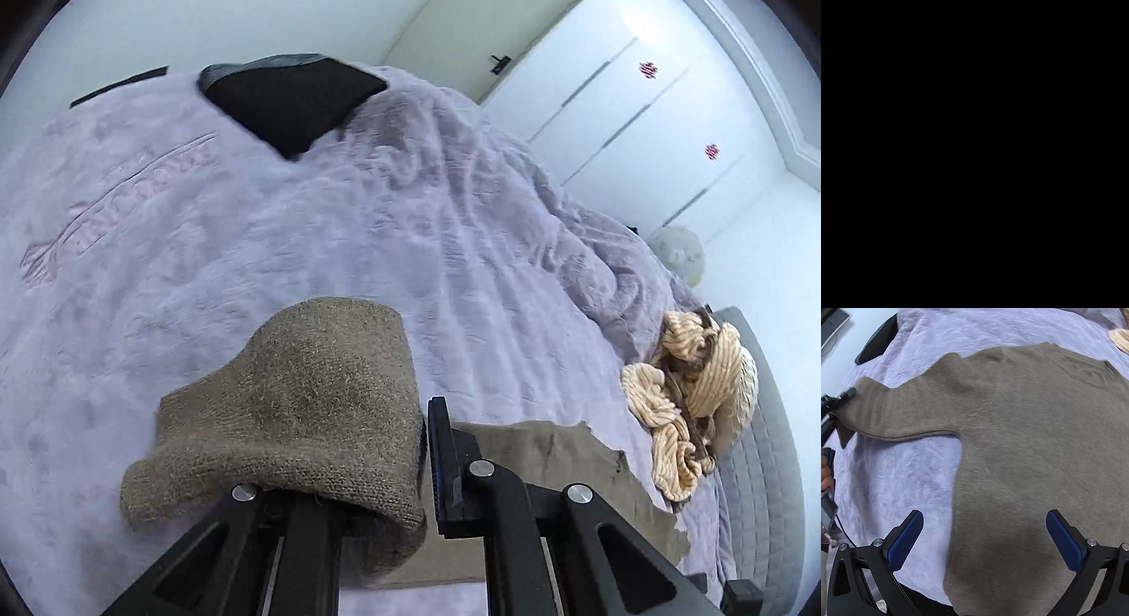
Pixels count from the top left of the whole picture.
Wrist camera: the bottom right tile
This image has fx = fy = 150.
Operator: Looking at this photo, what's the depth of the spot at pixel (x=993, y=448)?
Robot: 7in
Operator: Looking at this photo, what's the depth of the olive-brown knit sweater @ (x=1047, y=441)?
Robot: 7in
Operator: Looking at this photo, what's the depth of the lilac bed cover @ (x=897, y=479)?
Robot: 9in
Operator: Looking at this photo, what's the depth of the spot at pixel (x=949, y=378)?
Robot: 9in
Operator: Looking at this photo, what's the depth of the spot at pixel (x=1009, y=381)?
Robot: 8in
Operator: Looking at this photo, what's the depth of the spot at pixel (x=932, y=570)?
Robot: 8in
